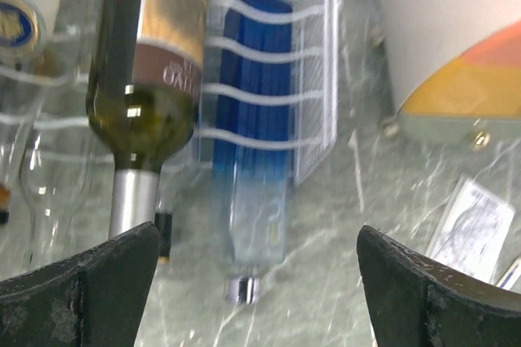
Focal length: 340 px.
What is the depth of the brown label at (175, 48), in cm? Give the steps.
Physical span ≈ 4.5 cm
Edges: (137, 44), (202, 51)
Apparent span = √((202 - 137)² + (51 - 44)²) = 65 px
Depth = focal length · physical span / apparent span = 340 · 4.5 / 65 = 23.5 cm
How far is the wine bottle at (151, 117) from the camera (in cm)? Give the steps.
Physical span ≈ 6.9 cm
Edges: (87, 110), (195, 122)
Apparent span = √((195 - 87)² + (122 - 110)²) = 109 px
Depth = focal length · physical span / apparent span = 340 · 6.9 / 109 = 21.5 cm
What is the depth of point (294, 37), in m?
0.333
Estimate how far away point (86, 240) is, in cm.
34.2
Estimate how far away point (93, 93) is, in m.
0.214
